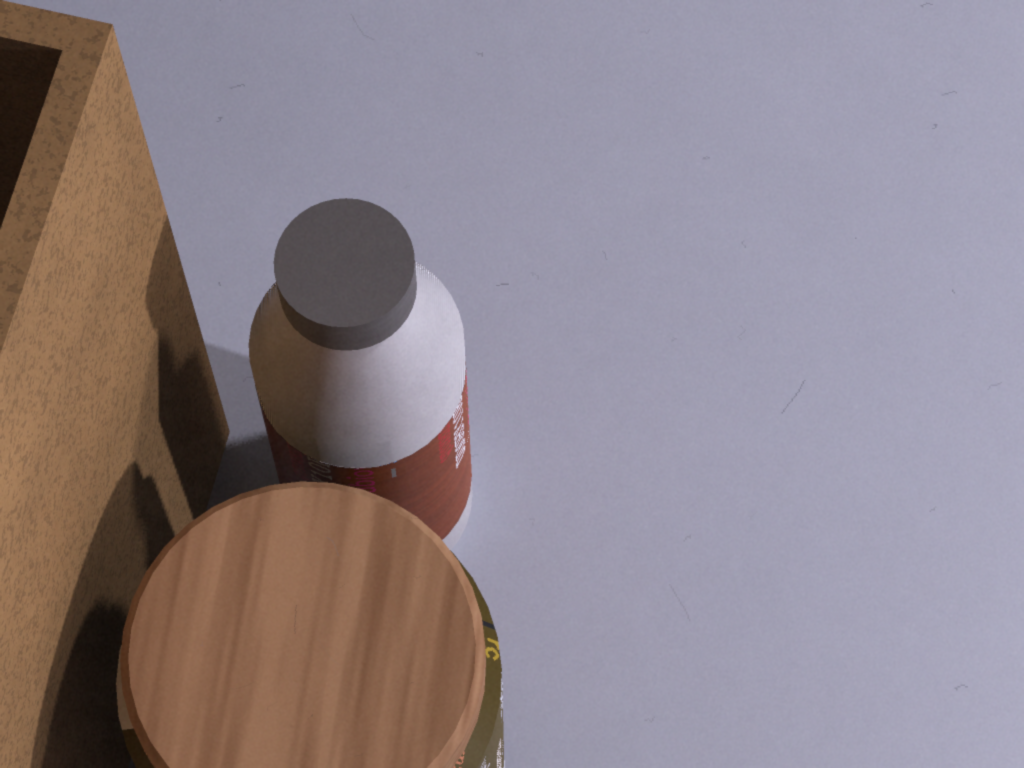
- How much farther than the surface at (448, 367) is the surface at (196, 301) from the camera, in millimeters?
= 125
- What's the length of the vector from the surface at (196, 301) to the bottle at (364, 365), in millimeters?
= 156
- Estimate the distance from the camera to the bottle at (364, 365). I need it in millimeters.
= 583
- Of the surface at (327, 411) and the surface at (711, 80), is the latter farther from the camera?
= Yes
